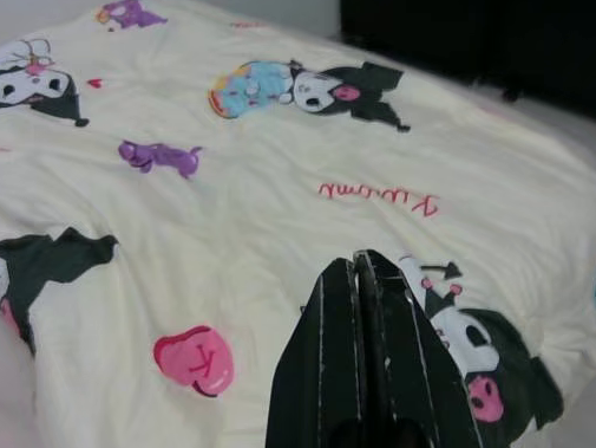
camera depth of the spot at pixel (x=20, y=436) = 0.42 metres.
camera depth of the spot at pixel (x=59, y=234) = 0.51 metres.
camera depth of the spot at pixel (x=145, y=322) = 0.44 metres.
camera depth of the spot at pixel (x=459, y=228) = 0.54 metres.
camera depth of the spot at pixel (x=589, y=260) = 0.55 metres.
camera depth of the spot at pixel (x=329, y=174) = 0.60 metres.
